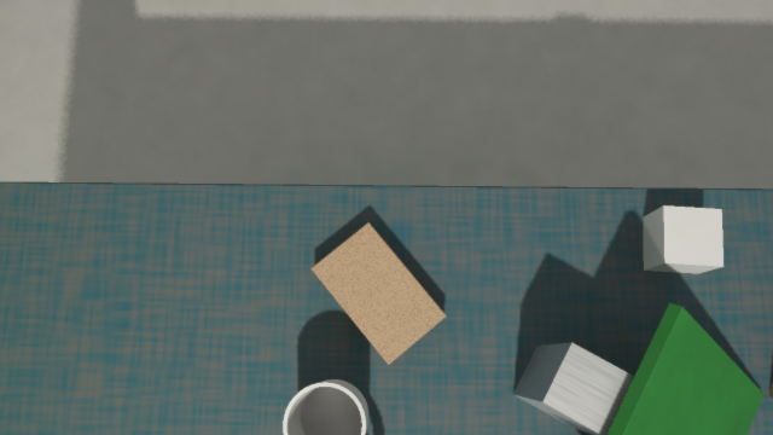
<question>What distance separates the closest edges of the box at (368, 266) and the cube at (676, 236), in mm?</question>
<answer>198</answer>
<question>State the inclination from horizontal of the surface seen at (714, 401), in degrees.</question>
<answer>44</answer>
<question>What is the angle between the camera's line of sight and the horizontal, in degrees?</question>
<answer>79</answer>
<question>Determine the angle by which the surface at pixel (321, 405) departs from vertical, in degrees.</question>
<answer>90</answer>
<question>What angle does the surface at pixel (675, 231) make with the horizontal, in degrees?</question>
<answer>0</answer>
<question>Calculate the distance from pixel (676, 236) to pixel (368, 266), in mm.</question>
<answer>278</answer>
